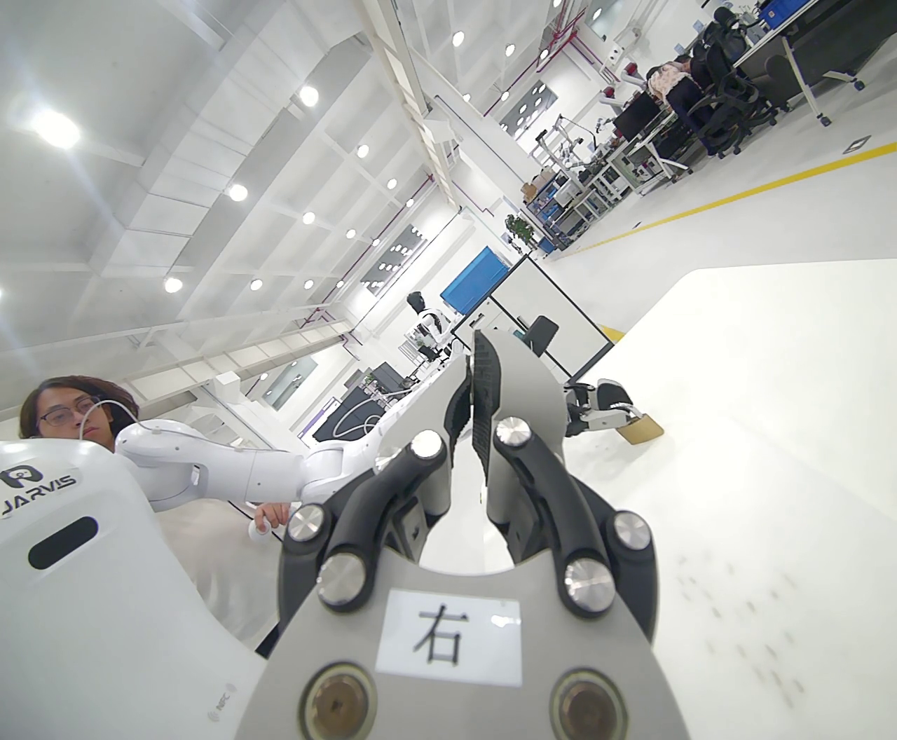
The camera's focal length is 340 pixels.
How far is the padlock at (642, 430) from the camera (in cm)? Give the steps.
Real span: about 4.0 cm
Edge pixels: (625, 439), (657, 423)
Span in pixels = sqrt((657 - 625)^2 + (439 - 423)^2) = 36 px
Depth = focal length * real span / span in pixels = 340 * 4.0 / 36 = 37.8 cm
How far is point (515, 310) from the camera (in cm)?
228.8
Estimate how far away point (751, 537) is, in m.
0.230
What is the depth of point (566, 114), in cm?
544.6
